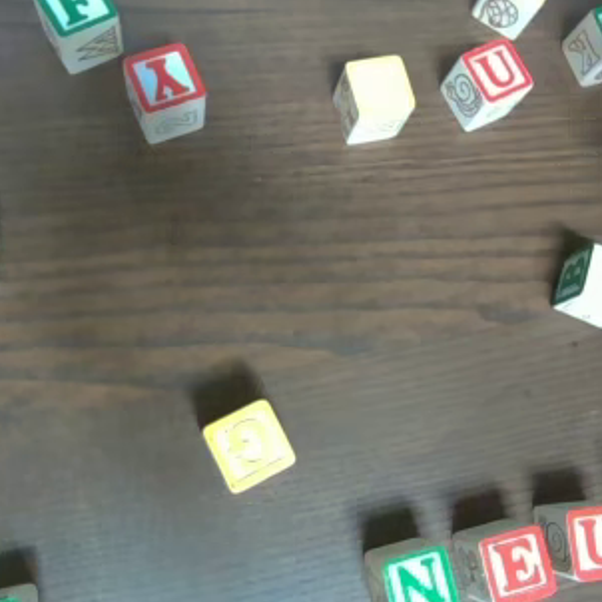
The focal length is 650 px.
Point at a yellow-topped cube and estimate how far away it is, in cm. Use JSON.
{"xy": [375, 100], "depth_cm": 30.9}
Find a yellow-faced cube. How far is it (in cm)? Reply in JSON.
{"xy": [250, 449], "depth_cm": 26.9}
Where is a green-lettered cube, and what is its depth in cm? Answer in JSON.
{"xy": [78, 14], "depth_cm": 29.4}
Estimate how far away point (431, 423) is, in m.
0.32
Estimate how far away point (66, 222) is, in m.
0.31
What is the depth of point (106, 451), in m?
0.29
